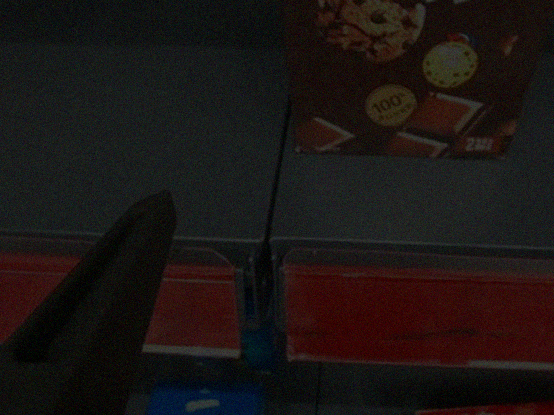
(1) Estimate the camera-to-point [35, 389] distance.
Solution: 7 centimeters, roughly.
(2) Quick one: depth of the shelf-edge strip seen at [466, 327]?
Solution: It's 19 centimeters away.
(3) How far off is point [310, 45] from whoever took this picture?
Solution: 19 centimeters or so.
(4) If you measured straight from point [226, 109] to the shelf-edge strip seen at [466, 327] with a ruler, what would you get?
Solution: Roughly 15 centimeters.
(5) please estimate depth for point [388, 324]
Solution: Roughly 19 centimeters from the viewpoint.
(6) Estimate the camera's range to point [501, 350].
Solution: 19 centimeters.
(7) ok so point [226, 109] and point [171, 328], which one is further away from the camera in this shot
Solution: Looks like point [226, 109].
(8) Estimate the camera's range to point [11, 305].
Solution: It's roughly 22 centimeters from the lens.
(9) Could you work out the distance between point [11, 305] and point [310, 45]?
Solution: Around 16 centimeters.
